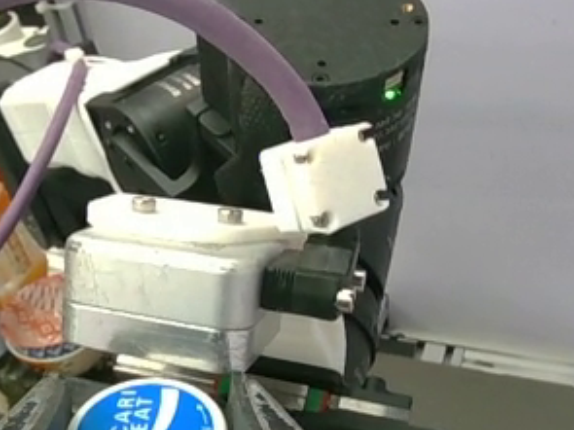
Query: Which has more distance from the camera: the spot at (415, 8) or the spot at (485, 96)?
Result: The spot at (485, 96)
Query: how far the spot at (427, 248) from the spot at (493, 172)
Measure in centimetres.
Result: About 11.8 cm
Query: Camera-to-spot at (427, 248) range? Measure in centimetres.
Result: About 80.7 cm
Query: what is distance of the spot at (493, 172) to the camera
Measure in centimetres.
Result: About 72.4 cm
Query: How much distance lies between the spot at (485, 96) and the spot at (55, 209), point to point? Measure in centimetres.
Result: About 37.5 cm
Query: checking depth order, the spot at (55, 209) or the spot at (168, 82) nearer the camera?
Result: The spot at (168, 82)
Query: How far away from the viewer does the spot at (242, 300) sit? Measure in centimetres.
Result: About 14.7 cm
